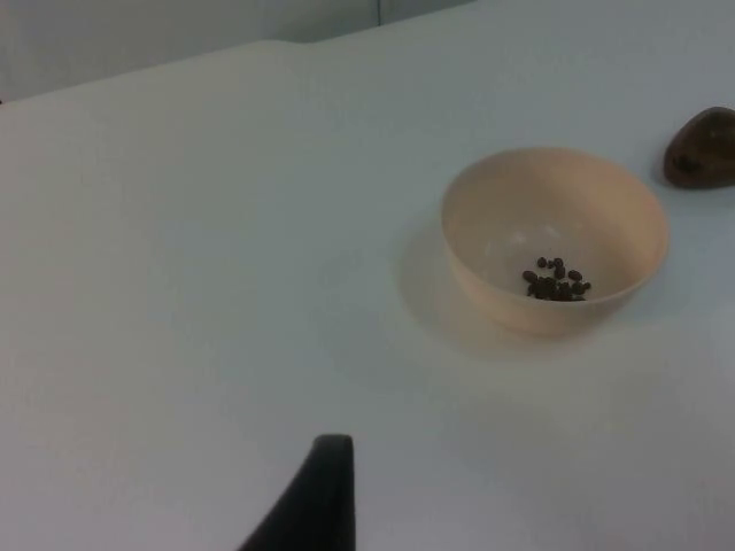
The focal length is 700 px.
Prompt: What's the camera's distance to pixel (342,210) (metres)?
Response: 0.568

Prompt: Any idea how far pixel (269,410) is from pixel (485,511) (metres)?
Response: 0.146

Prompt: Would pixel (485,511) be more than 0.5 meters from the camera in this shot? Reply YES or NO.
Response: NO

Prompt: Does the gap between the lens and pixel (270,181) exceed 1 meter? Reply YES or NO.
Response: NO

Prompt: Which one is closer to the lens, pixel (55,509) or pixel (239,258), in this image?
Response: pixel (55,509)

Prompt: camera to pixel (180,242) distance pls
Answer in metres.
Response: 0.549

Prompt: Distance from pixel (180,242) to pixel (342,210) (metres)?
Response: 0.129

